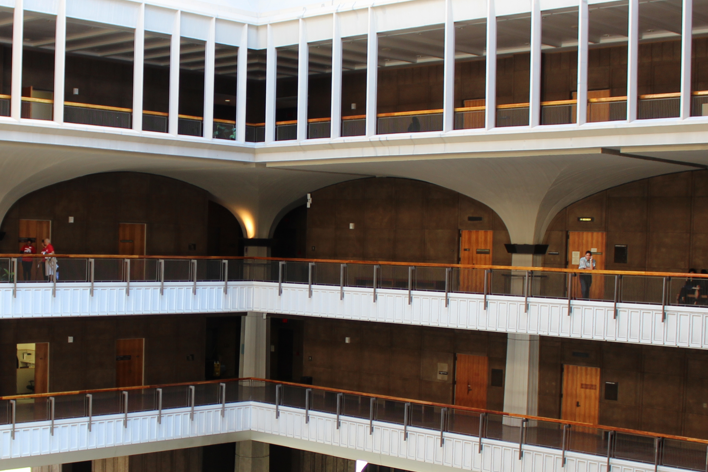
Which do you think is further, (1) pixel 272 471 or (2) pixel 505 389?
(1) pixel 272 471

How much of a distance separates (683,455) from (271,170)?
17.2m

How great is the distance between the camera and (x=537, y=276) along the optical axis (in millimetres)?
28726

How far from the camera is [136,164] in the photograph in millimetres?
33944

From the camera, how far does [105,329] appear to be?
37.1 m

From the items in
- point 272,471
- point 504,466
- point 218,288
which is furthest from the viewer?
point 272,471

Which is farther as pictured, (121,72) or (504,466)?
(121,72)

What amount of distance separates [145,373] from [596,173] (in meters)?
17.2

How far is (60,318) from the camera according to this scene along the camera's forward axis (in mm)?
34911

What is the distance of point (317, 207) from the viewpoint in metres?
40.2

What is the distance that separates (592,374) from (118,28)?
57.0ft

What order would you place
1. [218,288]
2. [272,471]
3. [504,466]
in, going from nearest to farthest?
[504,466], [218,288], [272,471]

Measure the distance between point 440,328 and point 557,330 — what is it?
807 centimetres

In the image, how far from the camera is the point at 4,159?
30.7 m

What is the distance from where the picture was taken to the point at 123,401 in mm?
30344

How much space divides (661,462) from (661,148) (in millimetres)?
7603

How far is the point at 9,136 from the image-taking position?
28.4m

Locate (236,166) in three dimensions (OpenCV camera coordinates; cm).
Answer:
(-389, -229, 3540)

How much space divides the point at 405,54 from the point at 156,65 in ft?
28.2

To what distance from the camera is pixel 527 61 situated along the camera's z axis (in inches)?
1344

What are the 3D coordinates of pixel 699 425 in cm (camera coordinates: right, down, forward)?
(951, 528, 3072)

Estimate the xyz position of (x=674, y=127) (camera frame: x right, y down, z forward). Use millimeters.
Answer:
(7571, -2539, 26761)

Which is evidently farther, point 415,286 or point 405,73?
point 405,73
